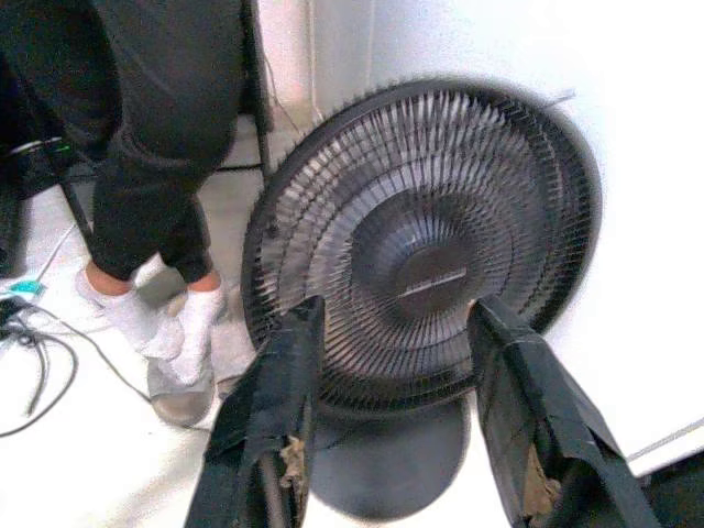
Measure how far the black fan at (x=424, y=259) and the point at (x=86, y=268) are from each other.
(1) 598 mm
(2) 422 mm
(1)
Who's closer to the camera, the point at (x=42, y=98) or the black fan at (x=424, y=259)?
(1) the point at (x=42, y=98)
(2) the black fan at (x=424, y=259)
(2)
Quick one: depth of the point at (x=301, y=204)?
(1) 326 mm
(2) 587 mm
(1)
In this photo, does the point at (x=86, y=268) lie less than 1000 mm from the point the shot was taken from?
(1) Yes
(2) No
(1)
